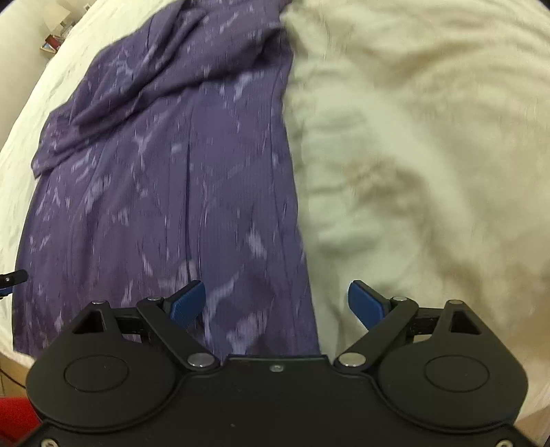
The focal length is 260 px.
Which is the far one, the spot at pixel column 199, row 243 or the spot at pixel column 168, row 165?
The spot at pixel column 168, row 165.
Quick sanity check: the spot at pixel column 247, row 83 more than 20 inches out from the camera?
No.
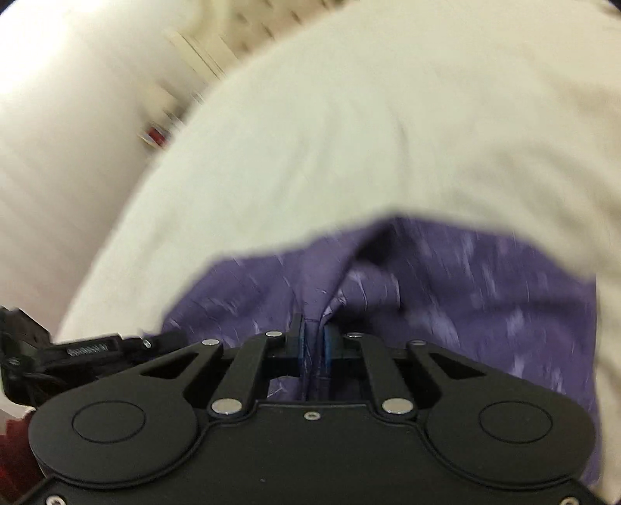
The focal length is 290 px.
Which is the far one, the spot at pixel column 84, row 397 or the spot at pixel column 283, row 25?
The spot at pixel column 283, row 25.
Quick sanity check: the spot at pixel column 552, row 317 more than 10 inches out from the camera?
No.
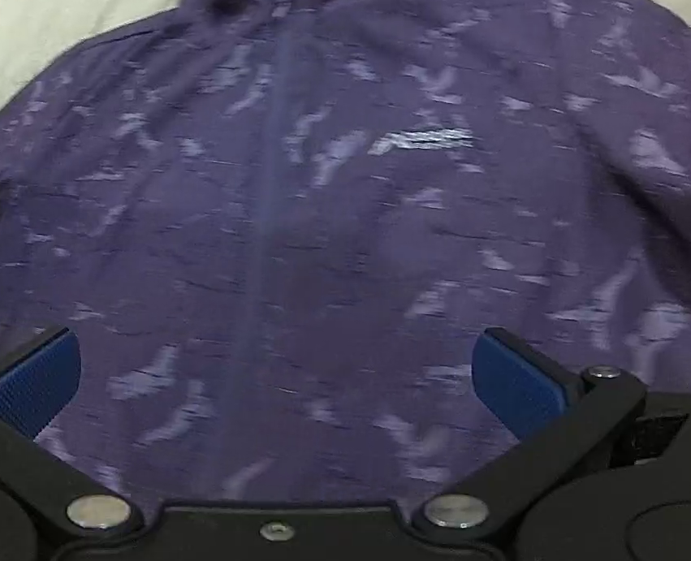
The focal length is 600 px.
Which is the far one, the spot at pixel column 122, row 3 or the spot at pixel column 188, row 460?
The spot at pixel column 122, row 3.
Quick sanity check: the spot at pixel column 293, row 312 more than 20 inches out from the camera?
No.
